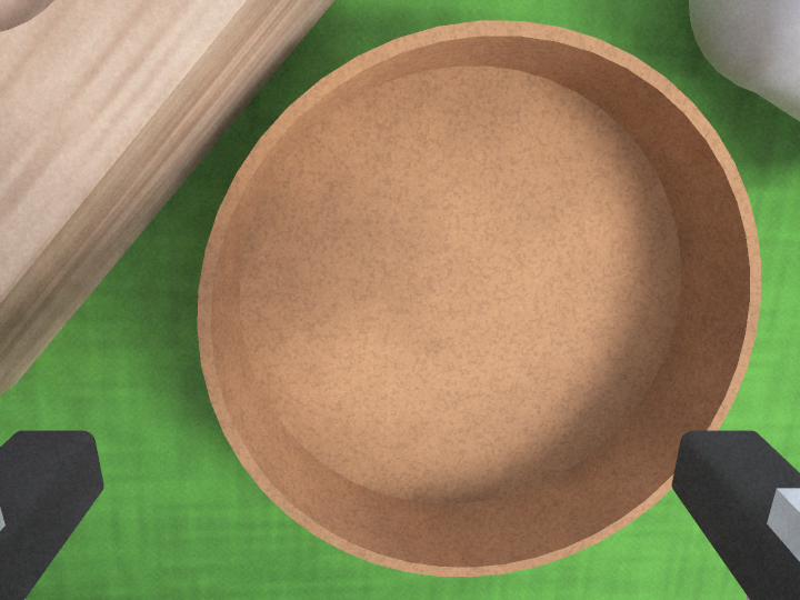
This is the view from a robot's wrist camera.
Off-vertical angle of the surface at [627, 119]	6 degrees
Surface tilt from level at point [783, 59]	66 degrees
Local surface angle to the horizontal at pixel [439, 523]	84 degrees
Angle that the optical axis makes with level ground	75 degrees
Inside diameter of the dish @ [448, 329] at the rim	0.13 metres
